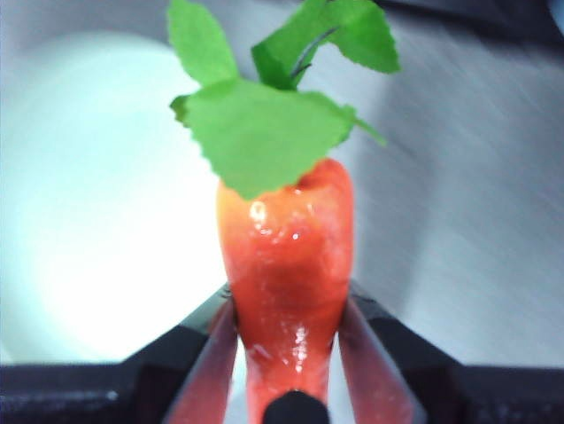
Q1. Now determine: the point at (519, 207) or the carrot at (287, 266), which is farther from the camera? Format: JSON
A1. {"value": "point at (519, 207)"}

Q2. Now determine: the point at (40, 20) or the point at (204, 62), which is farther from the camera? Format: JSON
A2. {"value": "point at (40, 20)"}

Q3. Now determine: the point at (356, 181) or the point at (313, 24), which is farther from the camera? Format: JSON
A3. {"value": "point at (356, 181)"}

